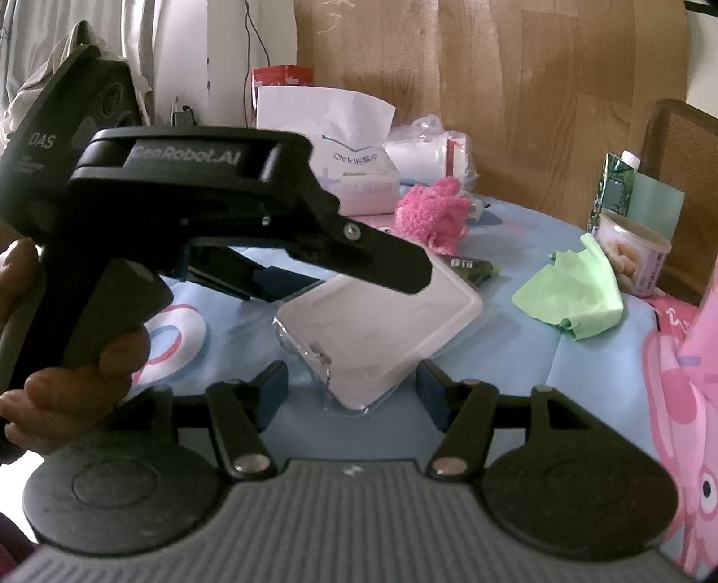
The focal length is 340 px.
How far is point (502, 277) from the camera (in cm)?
24.6
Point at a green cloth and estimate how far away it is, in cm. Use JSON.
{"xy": [574, 294], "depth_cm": 21.2}
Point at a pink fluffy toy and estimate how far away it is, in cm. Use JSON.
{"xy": [430, 215], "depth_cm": 24.9}
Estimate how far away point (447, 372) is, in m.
0.161
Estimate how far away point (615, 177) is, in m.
0.310
